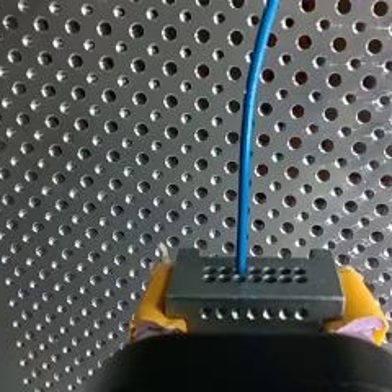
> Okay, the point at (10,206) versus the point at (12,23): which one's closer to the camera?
the point at (12,23)
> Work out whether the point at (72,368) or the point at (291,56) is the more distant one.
the point at (72,368)
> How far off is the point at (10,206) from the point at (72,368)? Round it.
15 centimetres
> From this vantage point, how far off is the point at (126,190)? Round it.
35 centimetres
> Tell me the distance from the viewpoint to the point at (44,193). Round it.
36 centimetres
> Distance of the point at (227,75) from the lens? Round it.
30 centimetres
